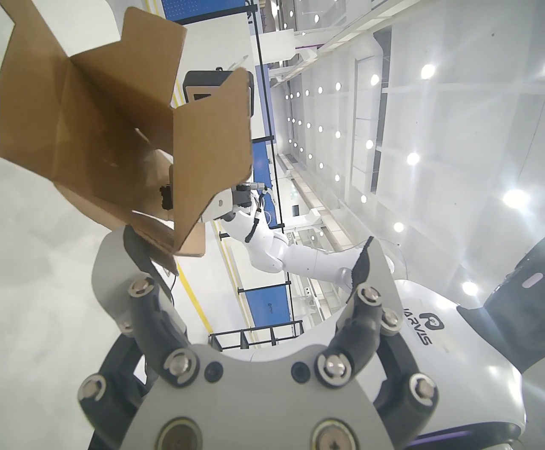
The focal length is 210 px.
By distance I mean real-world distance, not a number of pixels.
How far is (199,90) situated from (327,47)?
671.9 cm

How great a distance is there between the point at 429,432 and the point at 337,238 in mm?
6171

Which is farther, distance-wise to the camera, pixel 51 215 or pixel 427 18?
pixel 427 18

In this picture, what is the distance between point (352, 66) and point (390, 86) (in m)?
1.37

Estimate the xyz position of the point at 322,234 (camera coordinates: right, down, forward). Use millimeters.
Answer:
(1944, 181, 6427)

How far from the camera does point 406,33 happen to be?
11.273ft

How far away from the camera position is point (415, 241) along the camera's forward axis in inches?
165.25

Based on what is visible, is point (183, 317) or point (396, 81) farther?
point (396, 81)

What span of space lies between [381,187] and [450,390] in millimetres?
5406

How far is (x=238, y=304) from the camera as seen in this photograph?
12.635 feet

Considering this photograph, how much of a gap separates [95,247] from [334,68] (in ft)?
23.51

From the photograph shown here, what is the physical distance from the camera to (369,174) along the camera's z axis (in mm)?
5156

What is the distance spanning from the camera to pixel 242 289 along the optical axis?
3720 mm

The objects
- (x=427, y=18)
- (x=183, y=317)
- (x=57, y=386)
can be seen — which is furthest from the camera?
(x=427, y=18)

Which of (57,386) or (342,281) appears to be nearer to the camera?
(57,386)

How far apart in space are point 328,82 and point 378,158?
2932mm

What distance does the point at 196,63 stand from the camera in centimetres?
237.1

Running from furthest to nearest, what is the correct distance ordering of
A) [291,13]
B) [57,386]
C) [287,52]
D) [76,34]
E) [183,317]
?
1. [291,13]
2. [287,52]
3. [183,317]
4. [76,34]
5. [57,386]

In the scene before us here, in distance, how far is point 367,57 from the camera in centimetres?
437.7

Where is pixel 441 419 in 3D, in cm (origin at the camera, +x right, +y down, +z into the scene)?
(23.8, 25.1, 23.5)

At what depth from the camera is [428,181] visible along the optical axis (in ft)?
12.21

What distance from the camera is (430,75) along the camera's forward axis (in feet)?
10.73

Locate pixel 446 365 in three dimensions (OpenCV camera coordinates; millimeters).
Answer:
(259, 189, 259)
